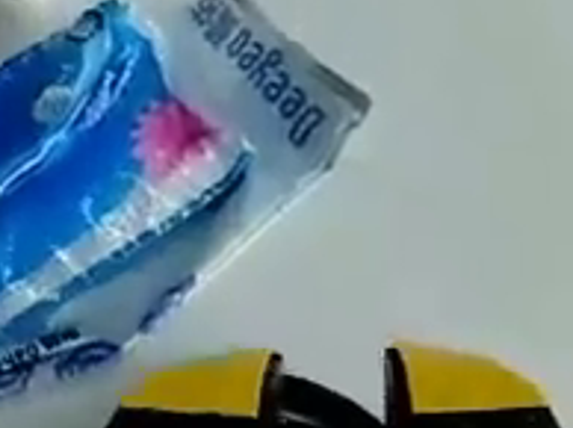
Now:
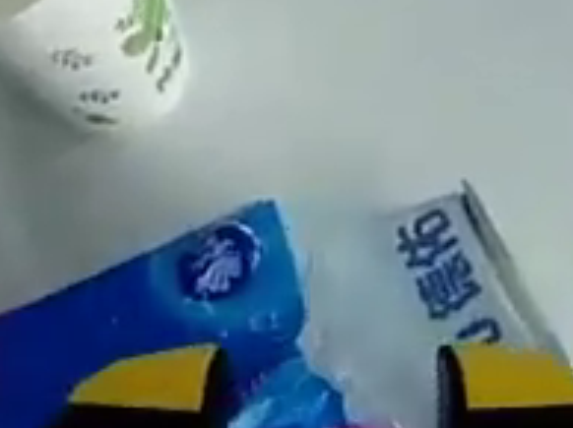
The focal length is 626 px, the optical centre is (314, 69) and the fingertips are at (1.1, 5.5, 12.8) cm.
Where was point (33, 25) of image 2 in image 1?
out of view
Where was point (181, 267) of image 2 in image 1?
[64, 33]
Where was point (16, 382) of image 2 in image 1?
out of view
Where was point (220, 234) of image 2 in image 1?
[85, 14]
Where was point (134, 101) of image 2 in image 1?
out of view
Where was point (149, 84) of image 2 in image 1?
out of view
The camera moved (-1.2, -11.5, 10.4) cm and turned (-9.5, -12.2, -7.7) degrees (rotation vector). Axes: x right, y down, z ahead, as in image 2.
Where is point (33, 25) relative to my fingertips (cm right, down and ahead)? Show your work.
In image 1: out of view, so can't triangulate
Depth ≈ 13.6 cm
Right of the camera ≈ -6.6 cm
Down from the camera ≈ -1.0 cm
From the fingertips = (right, down, depth) − fingertips = (-6.6, -1.0, 13.6) − (1.1, 5.5, 12.8) = (-7.7, -6.5, 0.8) cm
Between the fingers? no
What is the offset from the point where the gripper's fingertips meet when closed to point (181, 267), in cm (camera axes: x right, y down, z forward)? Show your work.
In image 1: (64, 33)
Lens distortion: large, but it has little effect on this depth
With the camera's turn undone = (64, 33) rotated by (9.5, 12.2, 7.7) degrees = (217, -92)
Shift in y = -92 − 267 = -359 px
Pixels from centre = -92 − 69 = -161 px
Depth = (focal length × move down − pixels from centre × move ahead) ÷ shift = (626 × (-11.5) − (-161) × 10.4) ÷ (-359) = (-7199 − (-1674.4)) ÷ (-359) = -5524.6 ÷ (-359) = 15.4 cm
Right of the camera ≈ -3.5 cm
Down from the camera ≈ 5.1 cm
From the fingertips = (right, down, depth) − fingertips = (-3.5, 5.1, 15.4) − (1.1, 5.5, 12.8) = (-4.6, -0.4, 2.6) cm
Between the fingers? no
